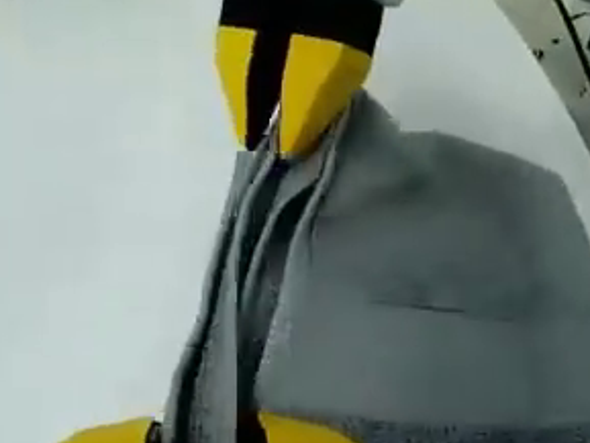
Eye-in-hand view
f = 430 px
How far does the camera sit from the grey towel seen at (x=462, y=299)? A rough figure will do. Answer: 146 mm.
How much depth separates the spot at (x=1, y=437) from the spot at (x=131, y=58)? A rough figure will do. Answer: 168 mm.
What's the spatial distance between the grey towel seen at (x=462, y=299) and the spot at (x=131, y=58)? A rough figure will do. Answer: 283 mm.
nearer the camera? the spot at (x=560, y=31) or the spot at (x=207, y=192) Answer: The spot at (x=207, y=192).
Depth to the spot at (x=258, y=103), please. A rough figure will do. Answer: 162 mm.
